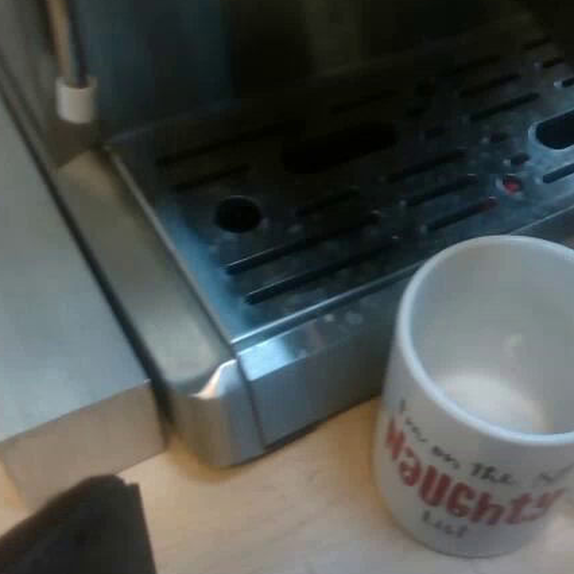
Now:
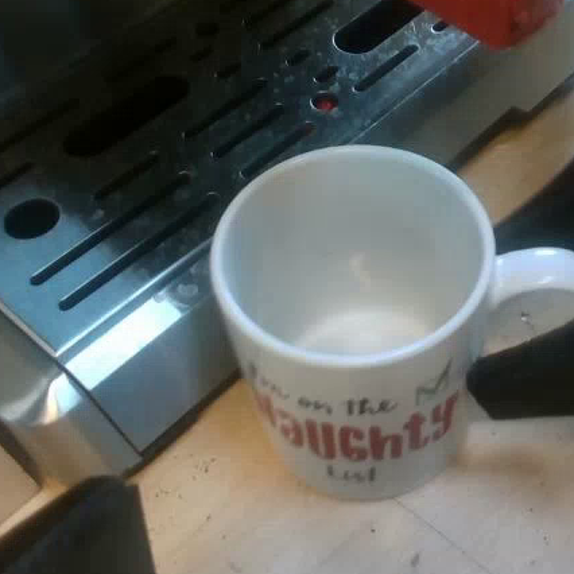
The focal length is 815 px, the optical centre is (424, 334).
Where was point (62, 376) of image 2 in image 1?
[232, 362]
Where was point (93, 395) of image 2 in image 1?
[250, 385]
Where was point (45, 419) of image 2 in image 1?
[204, 394]
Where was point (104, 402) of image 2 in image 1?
[256, 394]
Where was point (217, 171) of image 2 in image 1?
[405, 219]
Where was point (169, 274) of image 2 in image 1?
[343, 298]
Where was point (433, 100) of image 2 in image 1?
out of view
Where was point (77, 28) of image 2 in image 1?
[317, 58]
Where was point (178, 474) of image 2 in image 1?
[287, 473]
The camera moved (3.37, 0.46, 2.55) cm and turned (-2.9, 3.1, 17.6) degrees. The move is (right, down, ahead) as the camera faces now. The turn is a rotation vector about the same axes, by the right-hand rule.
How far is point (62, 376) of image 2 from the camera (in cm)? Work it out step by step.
In image 1: (232, 362)
Lens distortion: small
With the camera's turn undone = (232, 362) rotated by (2.9, -3.1, -17.6) degrees = (197, 386)
Parallax in x = 197 - 62 = 135 px
Pixels from centre = 197 - 424 = -227 px
Depth = (focal length * move right - pixels from centre * move ahead) / parallax = (815 * 3.37 - (-227) * 2.55) / 135 = (2746.55 - (-578.85)) / 135 = 3325.4 / 135 = 24.6 cm
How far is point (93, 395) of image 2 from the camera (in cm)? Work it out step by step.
In image 1: (250, 385)
Lens distortion: small
With the camera's turn undone = (250, 385) rotated by (2.9, -3.1, -17.6) degrees = (222, 402)
Parallax in x = 222 - 93 = 129 px
Pixels from centre = 222 - 424 = -202 px
Depth = (focal length * move right - pixels from centre * move ahead) / parallax = (815 * 3.37 - (-202) * 2.55) / 129 = (2746.55 - (-515.1)) / 129 = 3261.65 / 129 = 25.3 cm
